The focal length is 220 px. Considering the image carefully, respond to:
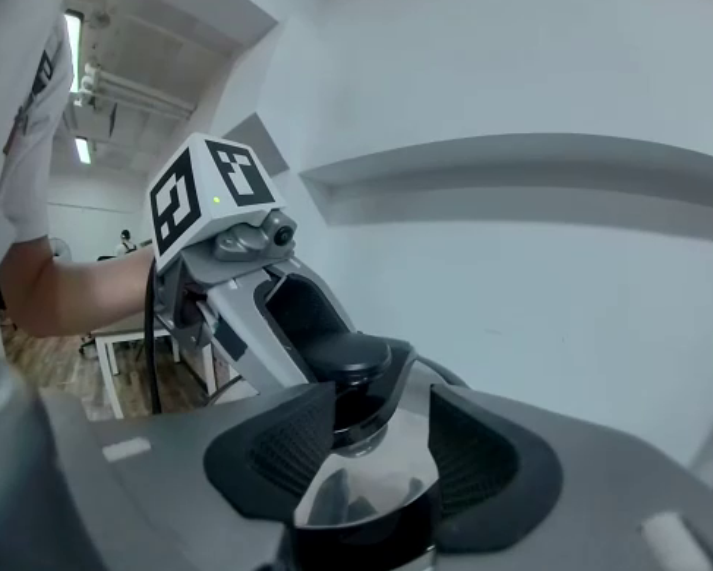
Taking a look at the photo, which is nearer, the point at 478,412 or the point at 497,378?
the point at 478,412

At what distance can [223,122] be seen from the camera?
0.64 m

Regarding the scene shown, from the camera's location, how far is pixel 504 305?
48.8 centimetres

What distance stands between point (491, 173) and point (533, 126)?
188 mm

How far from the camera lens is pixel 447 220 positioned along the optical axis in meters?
0.57

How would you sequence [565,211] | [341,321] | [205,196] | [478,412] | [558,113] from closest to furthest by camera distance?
[478,412]
[205,196]
[341,321]
[558,113]
[565,211]

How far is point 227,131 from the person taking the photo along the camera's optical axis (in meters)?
0.61

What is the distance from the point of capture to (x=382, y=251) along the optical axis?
2.242 ft

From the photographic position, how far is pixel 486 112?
0.35 meters

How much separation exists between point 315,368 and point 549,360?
598 millimetres

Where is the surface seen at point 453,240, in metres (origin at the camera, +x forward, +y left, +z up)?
(0.560, -0.261, 0.122)

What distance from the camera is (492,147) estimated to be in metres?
0.40

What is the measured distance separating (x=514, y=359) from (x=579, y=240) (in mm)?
342

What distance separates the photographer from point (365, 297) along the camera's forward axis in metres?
0.72

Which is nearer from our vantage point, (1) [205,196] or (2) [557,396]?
(1) [205,196]

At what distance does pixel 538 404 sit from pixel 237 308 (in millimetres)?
691

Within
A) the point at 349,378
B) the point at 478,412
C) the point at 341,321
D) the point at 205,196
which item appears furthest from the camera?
the point at 341,321

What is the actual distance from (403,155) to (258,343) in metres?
0.57

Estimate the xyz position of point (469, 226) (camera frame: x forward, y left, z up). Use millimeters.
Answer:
(532, -298, 159)

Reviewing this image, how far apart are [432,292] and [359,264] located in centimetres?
26.2

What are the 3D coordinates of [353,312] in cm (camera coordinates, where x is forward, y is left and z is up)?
(75.1, 1.1, -9.2)

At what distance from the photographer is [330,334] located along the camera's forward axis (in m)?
0.18

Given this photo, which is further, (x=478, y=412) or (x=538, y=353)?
(x=538, y=353)
